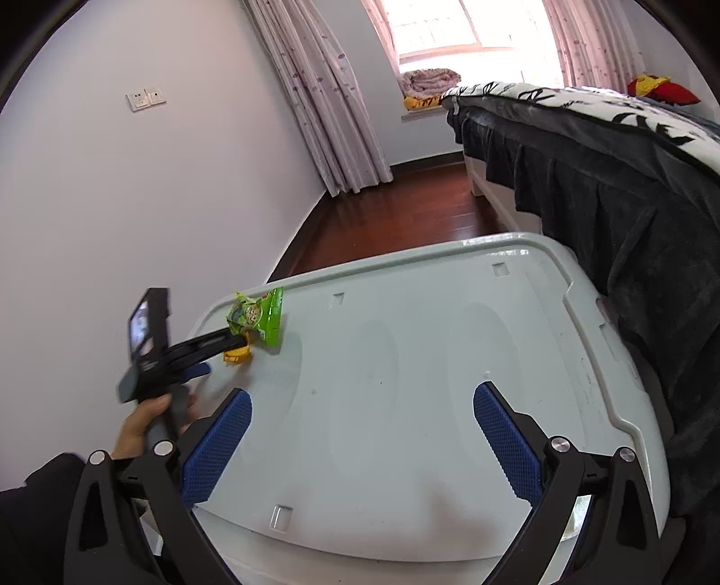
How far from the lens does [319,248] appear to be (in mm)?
1434

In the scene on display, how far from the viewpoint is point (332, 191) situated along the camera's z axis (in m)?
1.88

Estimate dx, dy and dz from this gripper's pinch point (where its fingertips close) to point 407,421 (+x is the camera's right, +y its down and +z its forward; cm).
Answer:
(3.8, 6.0, 9.9)

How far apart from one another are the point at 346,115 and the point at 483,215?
1134 mm

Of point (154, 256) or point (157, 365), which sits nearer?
point (157, 365)

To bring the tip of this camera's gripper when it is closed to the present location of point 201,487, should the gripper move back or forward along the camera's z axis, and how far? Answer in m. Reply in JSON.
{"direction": "back", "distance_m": 0.068}

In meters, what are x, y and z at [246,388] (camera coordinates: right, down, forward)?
(-0.150, 0.098, 0.324)

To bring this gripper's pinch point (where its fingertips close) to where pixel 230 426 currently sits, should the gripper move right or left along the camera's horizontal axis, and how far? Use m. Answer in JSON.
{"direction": "left", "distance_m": 0.050}

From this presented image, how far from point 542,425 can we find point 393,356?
0.543 ft

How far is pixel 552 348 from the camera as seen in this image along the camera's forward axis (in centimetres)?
22.0

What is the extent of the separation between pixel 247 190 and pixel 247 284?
0.43m

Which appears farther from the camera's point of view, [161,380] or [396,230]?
[396,230]

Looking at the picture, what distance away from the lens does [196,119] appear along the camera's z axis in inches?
28.53

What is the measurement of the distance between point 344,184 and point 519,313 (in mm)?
1875

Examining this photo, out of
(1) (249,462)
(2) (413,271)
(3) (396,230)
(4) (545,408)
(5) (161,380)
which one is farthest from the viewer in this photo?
(3) (396,230)

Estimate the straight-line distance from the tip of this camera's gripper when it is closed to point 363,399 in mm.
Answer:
141

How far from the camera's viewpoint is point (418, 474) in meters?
0.19

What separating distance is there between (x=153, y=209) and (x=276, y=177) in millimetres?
808

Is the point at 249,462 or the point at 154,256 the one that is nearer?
the point at 249,462

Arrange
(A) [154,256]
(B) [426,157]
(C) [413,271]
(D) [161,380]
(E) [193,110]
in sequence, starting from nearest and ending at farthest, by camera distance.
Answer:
(D) [161,380], (C) [413,271], (A) [154,256], (E) [193,110], (B) [426,157]

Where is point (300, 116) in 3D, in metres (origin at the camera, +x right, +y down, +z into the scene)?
(-0.434, -1.346, 1.514)

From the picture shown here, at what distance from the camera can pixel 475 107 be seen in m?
0.66

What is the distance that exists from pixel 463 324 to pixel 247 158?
1.23 m

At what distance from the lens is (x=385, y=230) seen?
133.1 cm

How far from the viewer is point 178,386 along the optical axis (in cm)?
23.7

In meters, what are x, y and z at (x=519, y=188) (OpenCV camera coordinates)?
(0.307, -0.244, 0.441)

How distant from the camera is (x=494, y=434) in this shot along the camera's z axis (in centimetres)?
8.8
